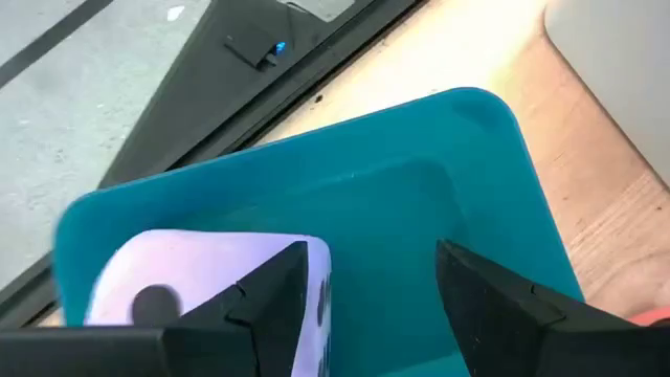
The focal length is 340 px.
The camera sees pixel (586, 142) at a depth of 19cm.
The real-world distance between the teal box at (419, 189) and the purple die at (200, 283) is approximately 12cm.
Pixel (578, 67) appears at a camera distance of 19cm.
